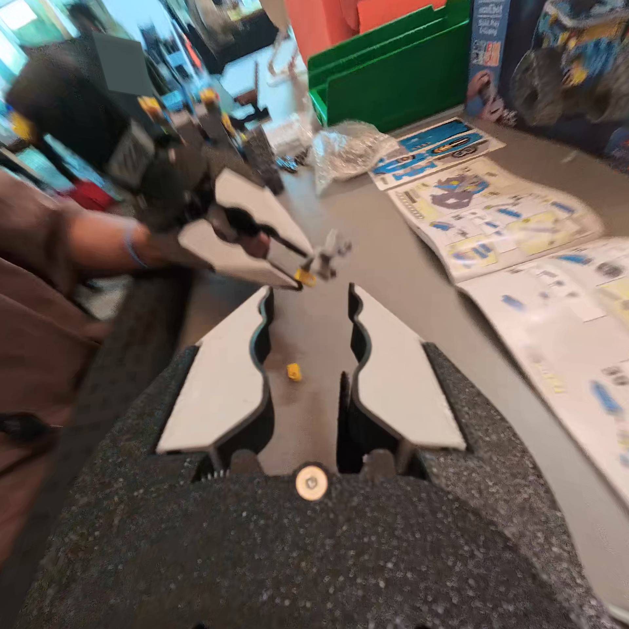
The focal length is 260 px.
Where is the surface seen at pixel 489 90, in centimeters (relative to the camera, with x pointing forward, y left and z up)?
(36.7, -24.4, 31.1)

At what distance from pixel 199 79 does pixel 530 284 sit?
4.776m

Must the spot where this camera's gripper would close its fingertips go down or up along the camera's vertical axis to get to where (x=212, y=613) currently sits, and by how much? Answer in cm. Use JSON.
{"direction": "down", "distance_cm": 5.8}

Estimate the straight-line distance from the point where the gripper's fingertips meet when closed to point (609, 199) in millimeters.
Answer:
314

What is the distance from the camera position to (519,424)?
169mm

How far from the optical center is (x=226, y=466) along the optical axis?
6.6cm

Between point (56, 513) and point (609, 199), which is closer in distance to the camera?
point (56, 513)

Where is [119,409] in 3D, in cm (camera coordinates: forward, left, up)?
(24.3, 18.0, -8.8)

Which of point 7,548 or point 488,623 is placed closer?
point 488,623

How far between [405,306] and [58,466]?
0.334m

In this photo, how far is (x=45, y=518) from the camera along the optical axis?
202 millimetres

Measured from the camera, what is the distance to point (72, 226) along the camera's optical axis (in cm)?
35.7

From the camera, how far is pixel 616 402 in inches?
6.28

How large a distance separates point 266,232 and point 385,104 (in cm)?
39.4

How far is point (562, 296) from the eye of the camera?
0.646 ft

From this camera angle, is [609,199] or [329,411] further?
[609,199]

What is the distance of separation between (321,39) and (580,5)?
0.513 meters

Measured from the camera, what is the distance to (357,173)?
37.3 cm

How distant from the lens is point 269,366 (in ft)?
0.820

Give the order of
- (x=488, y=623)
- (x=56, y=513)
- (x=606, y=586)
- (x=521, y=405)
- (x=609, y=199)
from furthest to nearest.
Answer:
1. (x=609, y=199)
2. (x=56, y=513)
3. (x=521, y=405)
4. (x=606, y=586)
5. (x=488, y=623)

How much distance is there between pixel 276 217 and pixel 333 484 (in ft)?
0.552

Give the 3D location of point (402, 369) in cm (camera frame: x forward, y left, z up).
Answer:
(8.2, -2.8, -1.7)

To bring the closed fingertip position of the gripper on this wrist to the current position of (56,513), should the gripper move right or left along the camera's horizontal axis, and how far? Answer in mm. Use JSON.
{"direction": "left", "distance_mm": 196}

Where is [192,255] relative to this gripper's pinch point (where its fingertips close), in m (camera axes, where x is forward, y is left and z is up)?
(0.043, 0.089, 0.029)

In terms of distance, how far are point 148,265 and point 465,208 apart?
0.396m

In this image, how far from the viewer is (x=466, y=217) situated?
0.271m

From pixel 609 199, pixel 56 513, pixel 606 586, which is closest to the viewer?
pixel 606 586
